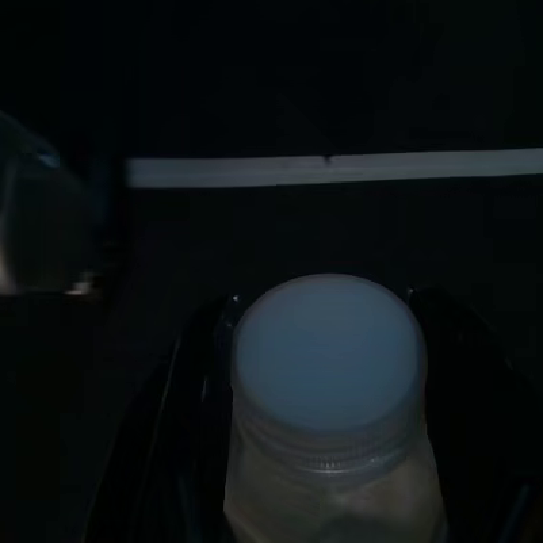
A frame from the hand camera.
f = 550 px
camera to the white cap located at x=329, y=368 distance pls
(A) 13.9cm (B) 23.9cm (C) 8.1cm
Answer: (C) 8.1cm
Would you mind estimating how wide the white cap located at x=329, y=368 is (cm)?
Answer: 2.9cm
